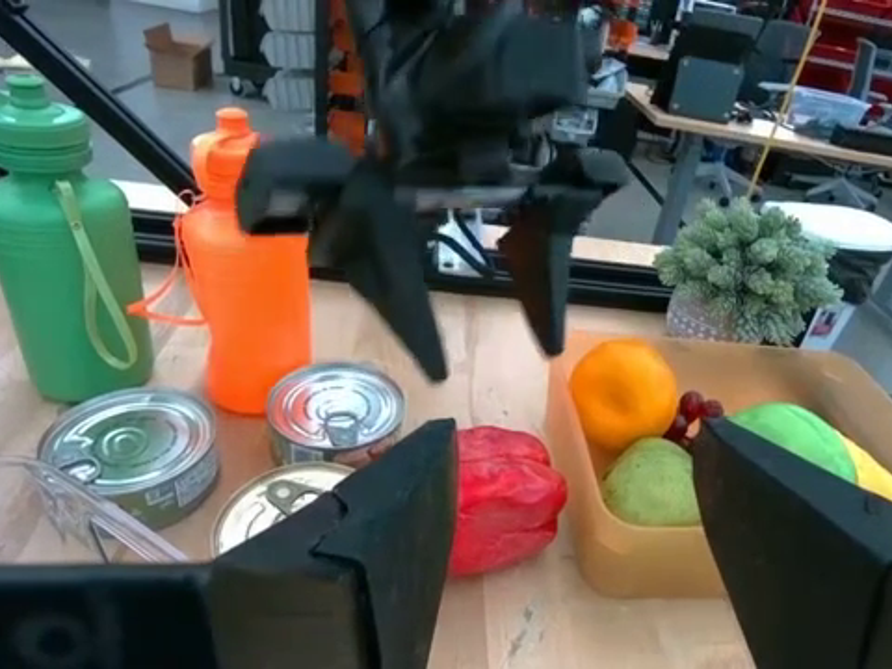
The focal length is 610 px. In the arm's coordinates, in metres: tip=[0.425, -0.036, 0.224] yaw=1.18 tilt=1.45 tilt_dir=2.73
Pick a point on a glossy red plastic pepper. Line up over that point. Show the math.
Glossy red plastic pepper: pixel (498, 493)
Where the gripper would land: below the image
Error right in the image ≈ 0.002 m
Error up in the image ≈ 0.149 m
Image right, in the arm's axes = (cos(yaw), sin(yaw)) = (cos(1.18), sin(1.18)) = (0.381, 0.925)
Image up, in the arm's axes = (-sin(yaw), cos(yaw)) = (-0.925, 0.381)
Move = error right · image right + error up · image up = 0.002 · (0.381, 0.925) + 0.149 · (-0.925, 0.381) = (-0.137, 0.059) m
Goal = tip + move = (0.425, -0.036) + (-0.137, 0.059) = (0.288, 0.023) m
Distance to move = √((-0.137)² + 0.059²) = 0.149 m
Lined up already (within 0.02 m)? 0.149 ≥ 0.02, so no
